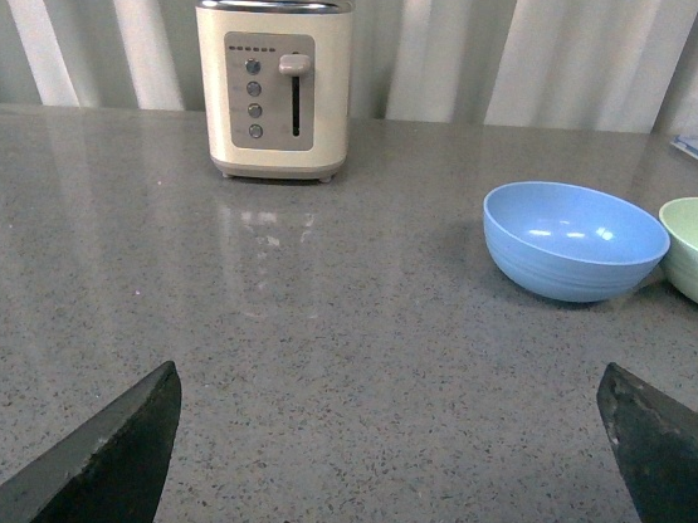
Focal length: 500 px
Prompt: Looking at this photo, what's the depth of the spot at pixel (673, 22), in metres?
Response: 0.725 metres

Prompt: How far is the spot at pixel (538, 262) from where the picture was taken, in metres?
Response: 0.348 metres

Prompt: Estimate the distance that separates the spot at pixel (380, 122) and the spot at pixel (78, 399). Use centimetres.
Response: 61.7 centimetres

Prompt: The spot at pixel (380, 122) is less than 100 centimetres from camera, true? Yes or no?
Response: Yes

